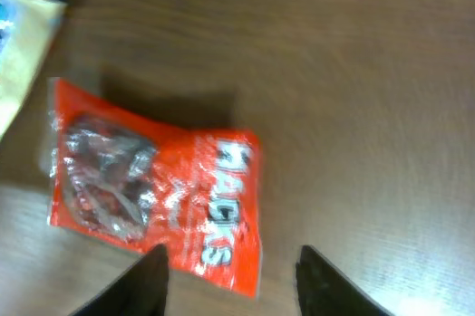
lateral delta fingertips to the packet @ column 1, row 23
Report lengths in centimeters. left 14.6 cm
How far does the hand have to reach forward to get level with the packet @ column 1, row 23 (centimeters)? roughly 12.8 cm
